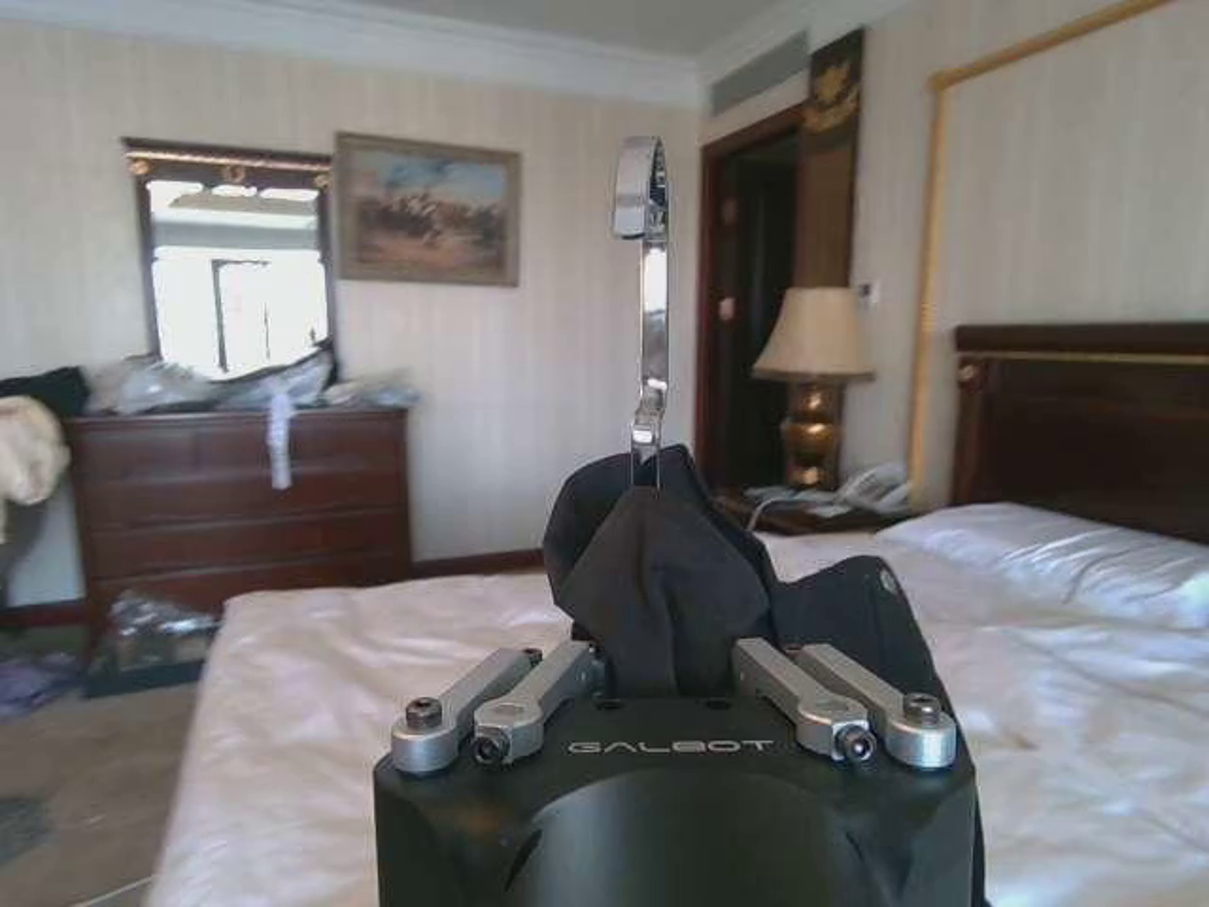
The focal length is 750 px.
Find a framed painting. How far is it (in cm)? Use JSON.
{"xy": [429, 212], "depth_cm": 335.8}
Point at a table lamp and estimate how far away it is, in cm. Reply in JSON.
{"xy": [813, 354], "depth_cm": 258.2}
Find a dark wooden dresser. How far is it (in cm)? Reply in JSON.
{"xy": [182, 514], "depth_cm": 271.6}
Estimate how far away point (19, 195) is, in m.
2.782
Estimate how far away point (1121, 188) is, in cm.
192.0
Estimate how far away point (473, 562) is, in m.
3.679
